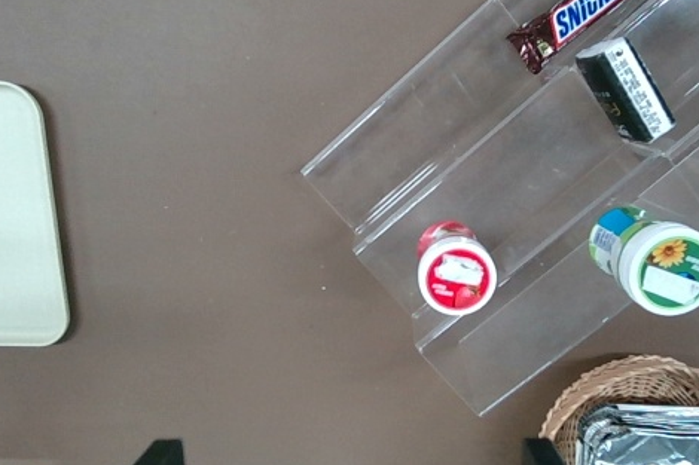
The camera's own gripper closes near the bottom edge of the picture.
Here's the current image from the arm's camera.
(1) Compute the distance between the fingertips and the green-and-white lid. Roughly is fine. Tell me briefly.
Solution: About 253mm straight-line.
